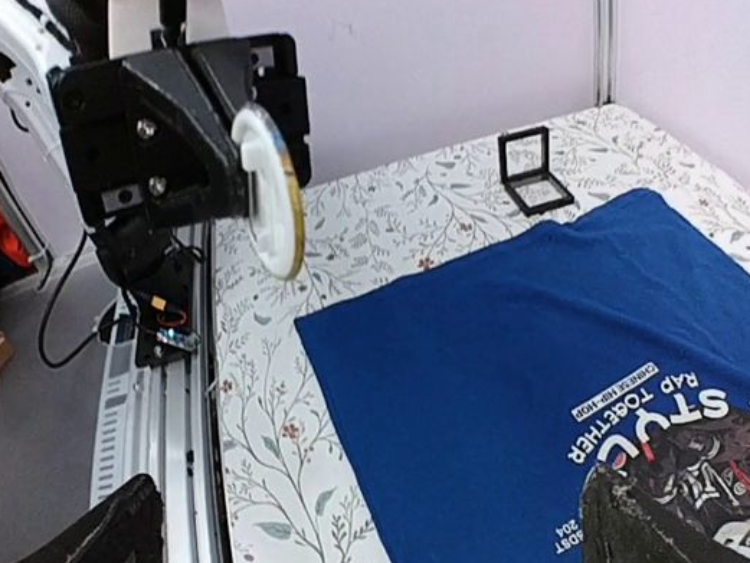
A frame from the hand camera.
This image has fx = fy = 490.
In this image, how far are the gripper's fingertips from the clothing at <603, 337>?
About 393 mm.

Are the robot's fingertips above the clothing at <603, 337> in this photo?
No.

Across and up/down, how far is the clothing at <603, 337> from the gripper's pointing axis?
Right: 223 mm and down: 162 mm.

